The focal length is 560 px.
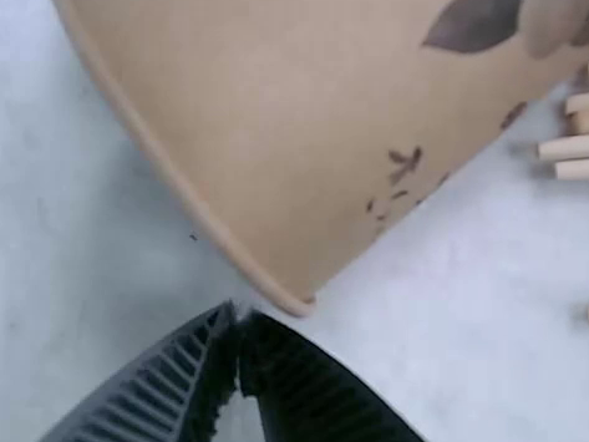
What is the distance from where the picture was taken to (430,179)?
0.304 ft

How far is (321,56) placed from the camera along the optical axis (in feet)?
0.25

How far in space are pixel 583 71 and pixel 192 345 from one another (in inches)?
3.80

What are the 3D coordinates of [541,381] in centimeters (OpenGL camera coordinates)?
(5.0, -3.3, -12.1)

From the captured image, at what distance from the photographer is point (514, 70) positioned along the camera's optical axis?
0.09m

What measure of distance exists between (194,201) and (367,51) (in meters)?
0.03

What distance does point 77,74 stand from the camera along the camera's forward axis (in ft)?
0.46

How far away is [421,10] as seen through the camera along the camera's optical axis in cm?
7.8

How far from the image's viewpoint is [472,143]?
93 mm

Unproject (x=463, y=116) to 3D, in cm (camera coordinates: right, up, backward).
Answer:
(2.5, 1.6, -8.7)

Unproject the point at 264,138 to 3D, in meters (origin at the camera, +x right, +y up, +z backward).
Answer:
(-0.004, 0.011, -0.077)

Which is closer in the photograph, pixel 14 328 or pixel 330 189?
pixel 330 189

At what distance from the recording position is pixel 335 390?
0.10 m

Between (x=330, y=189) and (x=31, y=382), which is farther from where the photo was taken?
(x=31, y=382)

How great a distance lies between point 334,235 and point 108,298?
0.244ft

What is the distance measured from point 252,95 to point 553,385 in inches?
3.51

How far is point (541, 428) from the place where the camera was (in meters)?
0.12

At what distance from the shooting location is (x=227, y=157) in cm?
7.7

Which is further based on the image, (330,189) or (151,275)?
(151,275)
